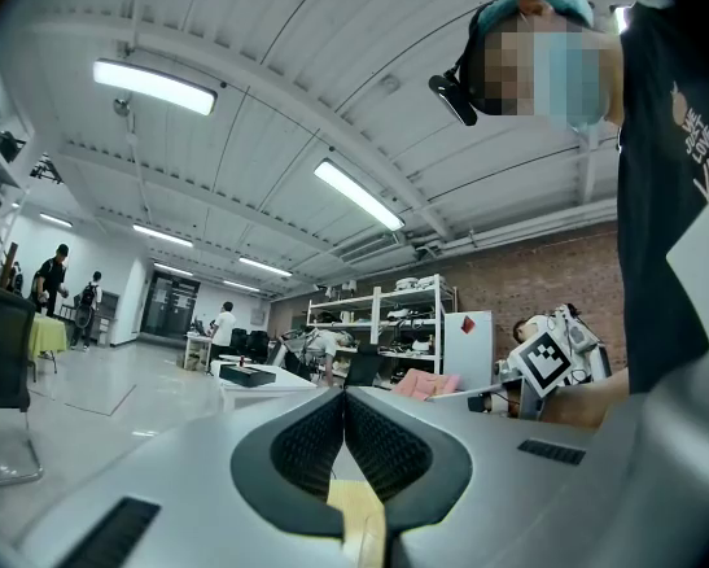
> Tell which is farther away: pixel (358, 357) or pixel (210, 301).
pixel (210, 301)
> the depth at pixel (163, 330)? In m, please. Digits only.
3.92
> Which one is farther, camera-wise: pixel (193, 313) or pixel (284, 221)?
pixel (193, 313)
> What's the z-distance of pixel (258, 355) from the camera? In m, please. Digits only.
5.18
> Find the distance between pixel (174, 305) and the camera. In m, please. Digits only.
4.19
